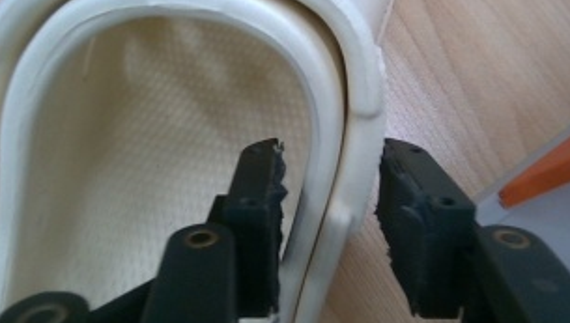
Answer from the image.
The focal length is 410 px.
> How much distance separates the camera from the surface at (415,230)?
It's 0.079 m away.
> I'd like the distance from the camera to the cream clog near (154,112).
That's 0.158 m.
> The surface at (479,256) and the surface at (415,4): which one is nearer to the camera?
Closer: the surface at (479,256)
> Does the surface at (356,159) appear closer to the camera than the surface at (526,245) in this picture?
No.
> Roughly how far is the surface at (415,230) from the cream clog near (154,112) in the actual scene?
My estimate is 0.114 m.
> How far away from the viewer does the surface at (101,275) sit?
Its depth is about 0.151 m.
